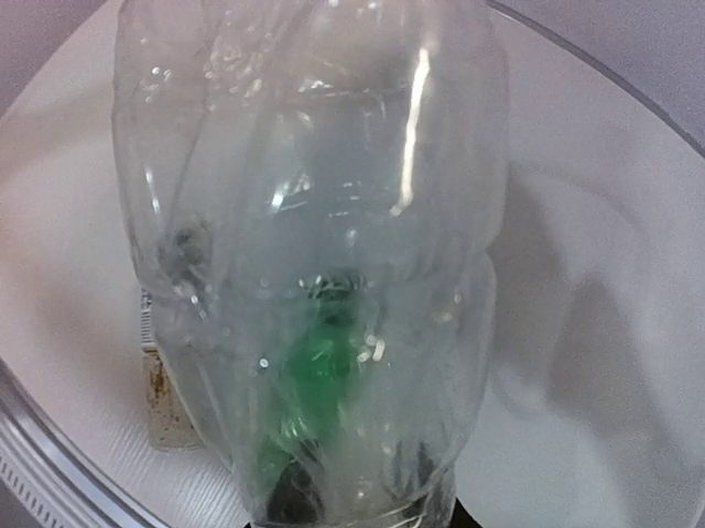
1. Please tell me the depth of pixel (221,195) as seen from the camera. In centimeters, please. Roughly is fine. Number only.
31
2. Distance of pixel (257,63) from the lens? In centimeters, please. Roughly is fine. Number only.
33
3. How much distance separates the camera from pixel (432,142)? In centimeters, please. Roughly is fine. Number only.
35
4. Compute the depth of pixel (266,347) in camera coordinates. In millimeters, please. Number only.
272
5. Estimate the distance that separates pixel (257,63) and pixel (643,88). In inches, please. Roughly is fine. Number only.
21
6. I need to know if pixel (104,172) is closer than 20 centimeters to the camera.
no
